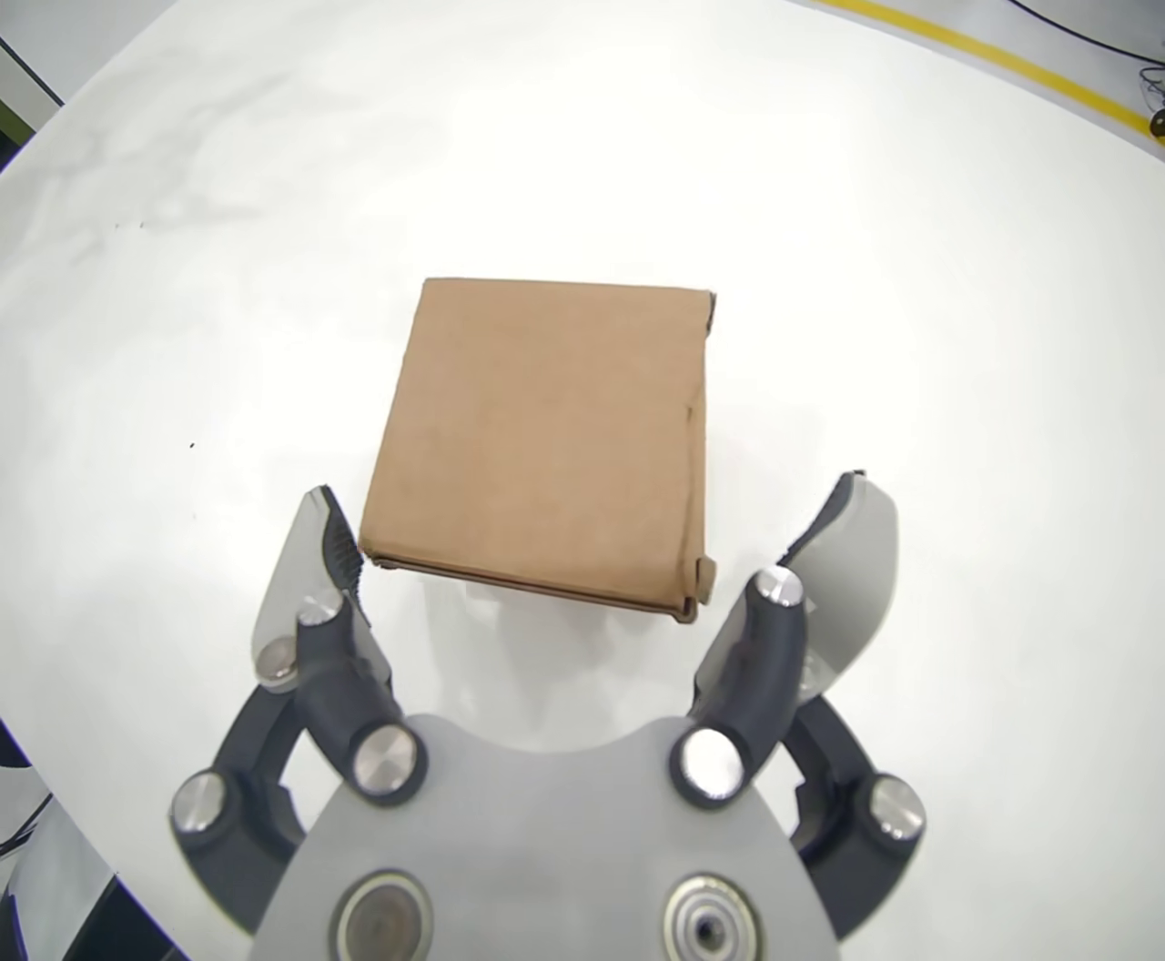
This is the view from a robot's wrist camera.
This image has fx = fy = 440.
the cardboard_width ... 0.083 metres.
